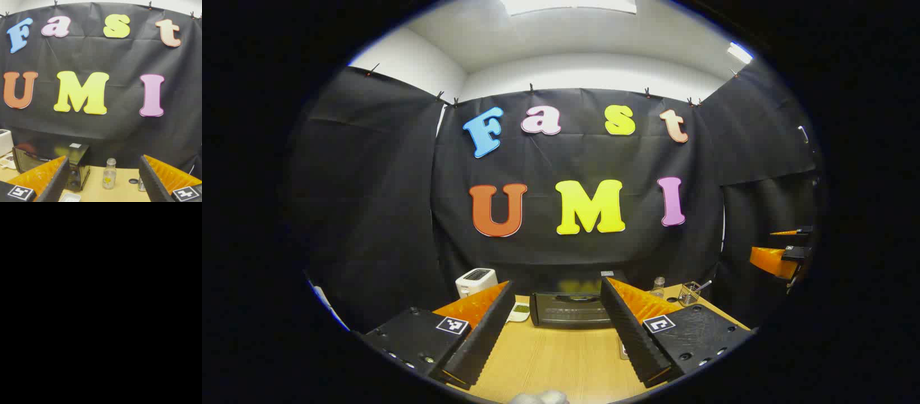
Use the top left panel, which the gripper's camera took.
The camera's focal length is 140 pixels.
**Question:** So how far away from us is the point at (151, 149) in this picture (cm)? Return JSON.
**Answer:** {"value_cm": 86.1}

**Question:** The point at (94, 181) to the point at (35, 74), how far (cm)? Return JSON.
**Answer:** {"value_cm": 89.1}

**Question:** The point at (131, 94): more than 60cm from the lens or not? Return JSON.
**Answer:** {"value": true}

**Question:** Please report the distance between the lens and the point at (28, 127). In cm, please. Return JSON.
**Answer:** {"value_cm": 93.7}

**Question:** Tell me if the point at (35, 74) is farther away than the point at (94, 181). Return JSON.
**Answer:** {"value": true}

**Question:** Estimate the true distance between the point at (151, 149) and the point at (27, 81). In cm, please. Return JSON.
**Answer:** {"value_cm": 104.8}

